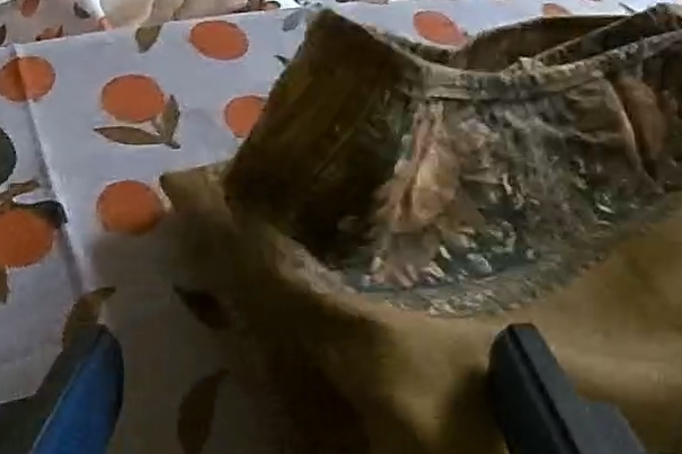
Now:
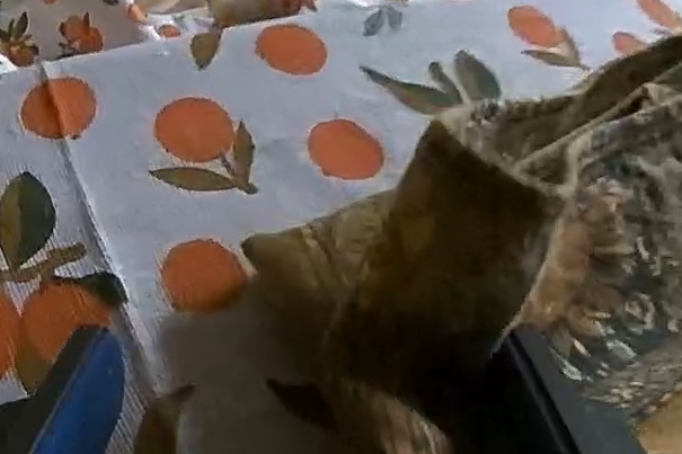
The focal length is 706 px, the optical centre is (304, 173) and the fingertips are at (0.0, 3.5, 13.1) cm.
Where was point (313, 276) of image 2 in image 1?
[211, 200]
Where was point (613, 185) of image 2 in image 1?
[481, 127]
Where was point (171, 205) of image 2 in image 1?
[110, 155]
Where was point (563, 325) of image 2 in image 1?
[432, 230]
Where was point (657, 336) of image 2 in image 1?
[515, 259]
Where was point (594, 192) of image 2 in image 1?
[464, 128]
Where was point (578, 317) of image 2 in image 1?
[447, 227]
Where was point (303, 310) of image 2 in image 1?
[202, 228]
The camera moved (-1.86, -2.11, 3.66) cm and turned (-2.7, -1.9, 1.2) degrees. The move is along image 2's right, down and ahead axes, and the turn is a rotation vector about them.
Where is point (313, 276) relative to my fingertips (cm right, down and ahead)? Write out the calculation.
In image 1: (211, 200)
Lens distortion: small
Without the rotation = (211, 200) rotated by (2.7, 1.9, -1.2) degrees = (235, 168)
Shift in y = 168 - 276 = -108 px
Pixels from centre = 168 - 173 = -5 px
Depth = (focal length * move down - pixels from centre * move ahead) / shift = (706 * (-2.11) - (-5) * 3.66) / (-108) = (-1489.66 - (-18.3)) / (-108) = -1471.36 / (-108) = 13.6 cm
Right of the camera = (x - centre x) * depth / focal length = (313 - 304) * 13.6 / 706 = 0.2 cm
Down from the camera = (y - centre y) * depth / focal length = (276 - 173) * 13.6 / 706 = 2.0 cm
From the fingertips = (right, down, depth) - fingertips = (0.2, 2.0, 13.6) - (0.0, 3.5, 13.1) = (0.2, -1.5, 0.5) cm
Between the fingers? maybe
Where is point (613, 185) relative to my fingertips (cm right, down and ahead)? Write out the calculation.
In image 1: (481, 127)
Lens distortion: too large to triangulate
Depth by eye: about 15.3 cm
Right of the camera: about 7.2 cm
Down from the camera: about 0.3 cm
From the fingertips = (right, down, depth) - fingertips = (7.2, 0.3, 15.3) - (0.0, 3.5, 13.1) = (7.2, -3.2, 2.2) cm
Between the fingers? no
